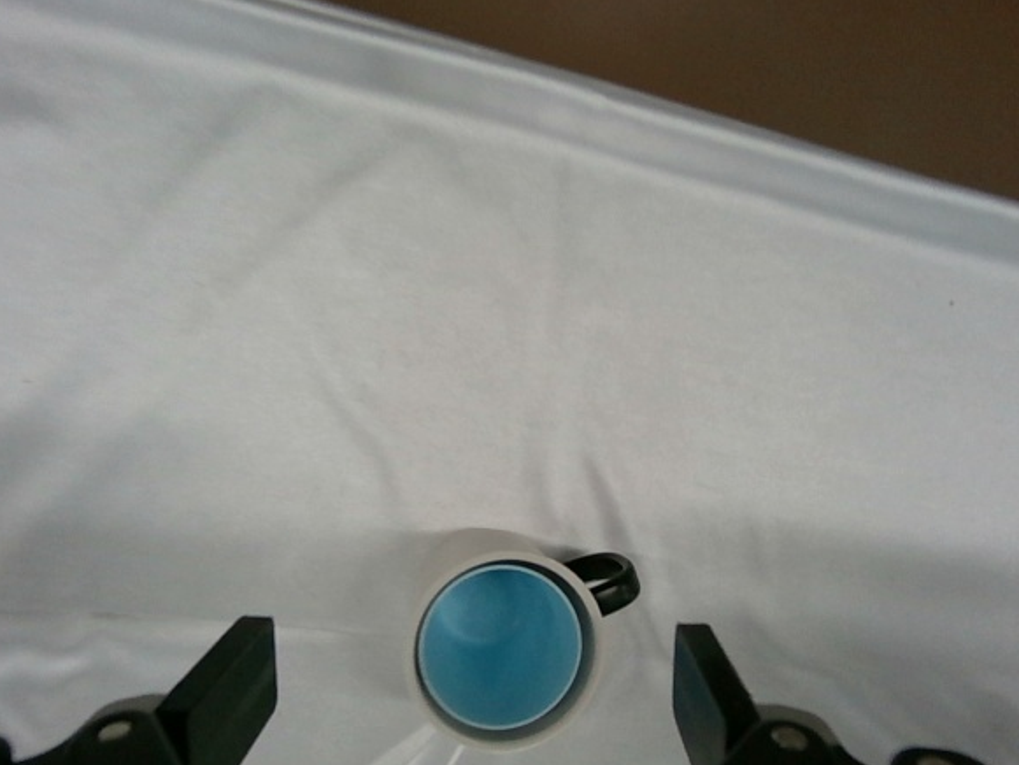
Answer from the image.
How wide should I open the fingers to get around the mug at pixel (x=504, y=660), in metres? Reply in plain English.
Side to side, the width of the mug at pixel (x=504, y=660) is about 0.089 m.
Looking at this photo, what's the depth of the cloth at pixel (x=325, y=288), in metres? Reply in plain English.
Seen from the camera, the cloth at pixel (x=325, y=288) lies at a depth of 0.387 m.
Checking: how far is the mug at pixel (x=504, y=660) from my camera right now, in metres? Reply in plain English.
The mug at pixel (x=504, y=660) lies at roughly 0.373 m from the camera.
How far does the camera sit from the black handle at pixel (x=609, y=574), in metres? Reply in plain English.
The range from the camera to the black handle at pixel (x=609, y=574) is 0.389 m.
